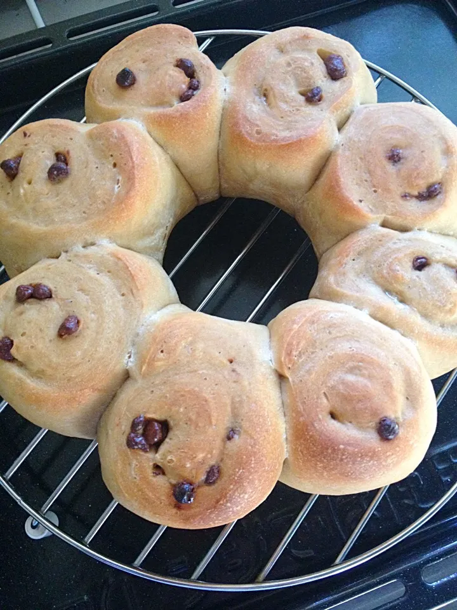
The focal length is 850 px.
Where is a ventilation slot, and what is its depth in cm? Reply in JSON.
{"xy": [112, 22], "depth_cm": 46.2}
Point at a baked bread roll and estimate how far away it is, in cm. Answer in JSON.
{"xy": [195, 422], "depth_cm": 34.1}
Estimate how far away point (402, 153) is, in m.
0.375
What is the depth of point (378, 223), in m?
0.373
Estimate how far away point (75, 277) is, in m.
0.361
